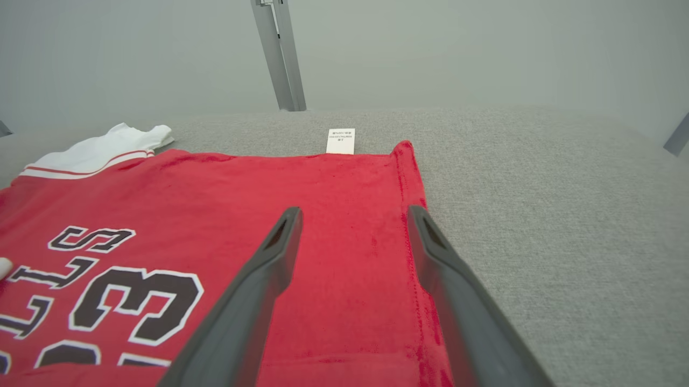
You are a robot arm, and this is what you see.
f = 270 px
Query: What's the camera depth reading for the point at (543, 42)?
Result: The depth at the point at (543, 42) is 531 mm.
Query: How far is the point at (77, 14) from me, looking through this camera?
Result: In camera coordinates, the point at (77, 14) has a depth of 590 mm.
Query: i need the depth for the point at (634, 216)
Result: The range from the camera to the point at (634, 216) is 189 mm.
Query: Let me know the depth of the point at (247, 108).
Result: As far as I can tell, the point at (247, 108) is 710 mm from the camera.
Query: distance from camera to the point at (96, 339)?
Result: The point at (96, 339) is at a depth of 145 mm.
